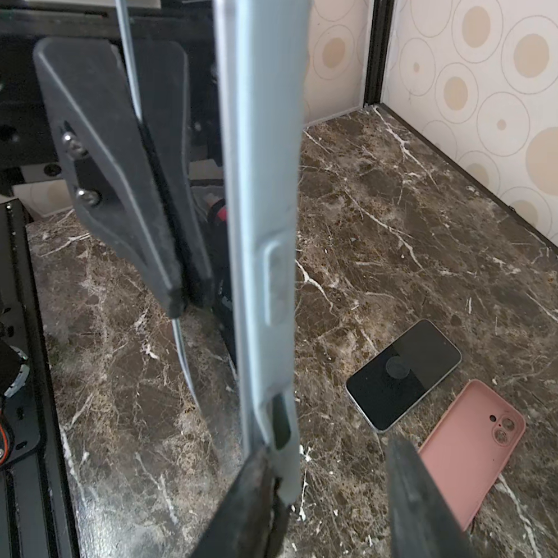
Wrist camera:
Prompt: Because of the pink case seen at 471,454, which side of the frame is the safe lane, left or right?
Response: Left.

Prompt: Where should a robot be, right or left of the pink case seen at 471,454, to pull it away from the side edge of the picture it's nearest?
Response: Left.

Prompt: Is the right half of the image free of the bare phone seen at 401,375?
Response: No.

